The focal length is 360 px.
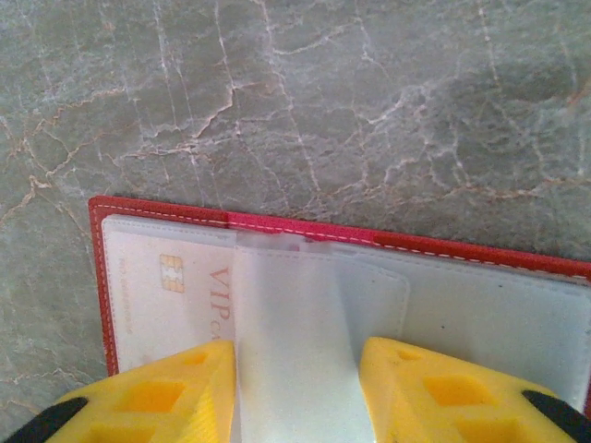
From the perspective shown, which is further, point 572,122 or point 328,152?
point 328,152

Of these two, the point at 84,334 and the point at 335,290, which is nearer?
the point at 335,290

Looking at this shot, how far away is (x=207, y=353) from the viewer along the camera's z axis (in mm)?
81

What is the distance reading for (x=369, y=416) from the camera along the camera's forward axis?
9.4 cm

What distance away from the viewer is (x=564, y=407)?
5.9cm

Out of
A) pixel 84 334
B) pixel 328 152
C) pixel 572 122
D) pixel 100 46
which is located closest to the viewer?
pixel 572 122

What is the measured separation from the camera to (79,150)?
0.130 m

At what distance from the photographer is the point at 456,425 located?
57mm

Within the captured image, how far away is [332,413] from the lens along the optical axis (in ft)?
0.320

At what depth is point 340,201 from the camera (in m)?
0.091

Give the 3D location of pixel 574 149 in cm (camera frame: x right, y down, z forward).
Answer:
(5.2, -1.3, 6.8)

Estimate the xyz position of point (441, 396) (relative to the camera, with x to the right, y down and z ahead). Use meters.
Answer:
(0.029, 0.036, 0.072)

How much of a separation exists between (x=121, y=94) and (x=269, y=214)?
6.4cm

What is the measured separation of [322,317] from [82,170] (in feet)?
0.340

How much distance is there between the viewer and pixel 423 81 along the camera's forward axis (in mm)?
76

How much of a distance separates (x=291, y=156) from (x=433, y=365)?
59mm

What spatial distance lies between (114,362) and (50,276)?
0.053 meters

